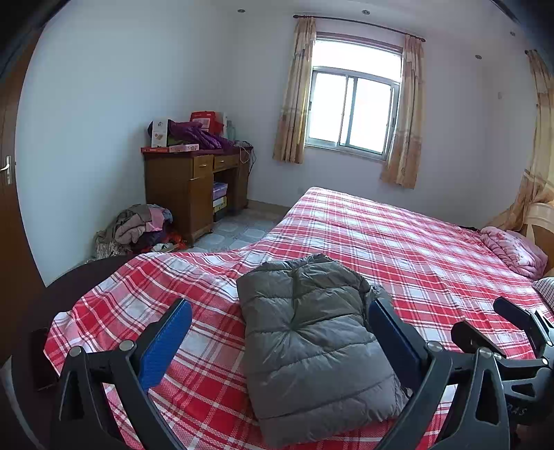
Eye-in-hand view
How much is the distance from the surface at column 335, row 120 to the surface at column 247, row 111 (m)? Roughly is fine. I get 1.1m.
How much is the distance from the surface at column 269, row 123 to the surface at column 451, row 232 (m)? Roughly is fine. I get 2.2m.
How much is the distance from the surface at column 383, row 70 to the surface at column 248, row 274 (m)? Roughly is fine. I get 2.8m.
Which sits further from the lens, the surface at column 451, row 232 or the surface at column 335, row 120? the surface at column 335, row 120
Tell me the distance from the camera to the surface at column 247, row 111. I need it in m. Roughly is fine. It's 2.3m away.
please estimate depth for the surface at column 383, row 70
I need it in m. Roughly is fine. That's 1.7m.
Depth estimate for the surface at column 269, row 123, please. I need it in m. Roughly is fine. I'd say 2.3m.
